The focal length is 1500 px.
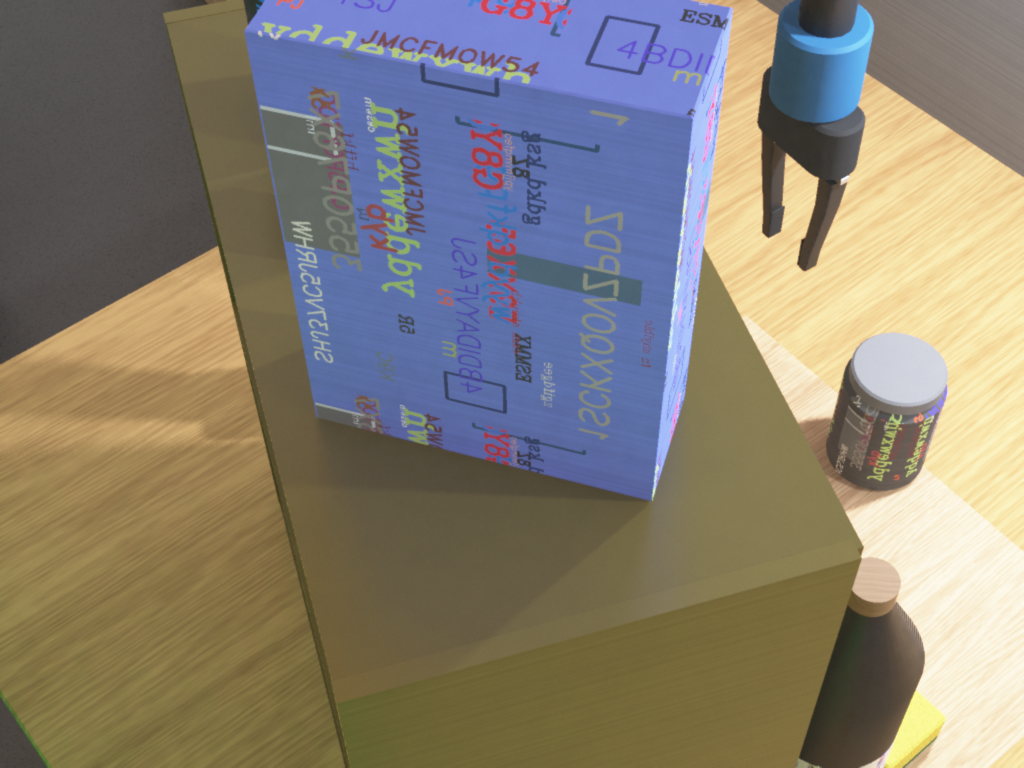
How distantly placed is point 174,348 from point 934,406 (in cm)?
67.1

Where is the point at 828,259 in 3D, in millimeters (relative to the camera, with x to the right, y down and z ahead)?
(302, -119, 1428)

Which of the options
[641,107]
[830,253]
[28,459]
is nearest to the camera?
[641,107]

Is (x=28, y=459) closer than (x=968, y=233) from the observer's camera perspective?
Yes

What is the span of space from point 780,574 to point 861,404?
1.914 ft

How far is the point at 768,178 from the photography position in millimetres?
1244

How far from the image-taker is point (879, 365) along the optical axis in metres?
1.192

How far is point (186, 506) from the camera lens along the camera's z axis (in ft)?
4.131

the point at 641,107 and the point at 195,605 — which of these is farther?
the point at 195,605

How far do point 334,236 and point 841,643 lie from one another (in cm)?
43.4

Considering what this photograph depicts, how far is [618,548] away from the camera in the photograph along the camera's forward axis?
0.644 meters

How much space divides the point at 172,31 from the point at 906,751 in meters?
0.704

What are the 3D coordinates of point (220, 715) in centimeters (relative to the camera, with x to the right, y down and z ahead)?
(-22.2, 25.2, 113.9)

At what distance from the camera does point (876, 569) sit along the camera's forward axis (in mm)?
850

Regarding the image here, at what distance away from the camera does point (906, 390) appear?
1176mm

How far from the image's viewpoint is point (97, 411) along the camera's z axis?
1324mm

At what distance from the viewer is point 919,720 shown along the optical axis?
43.02 inches
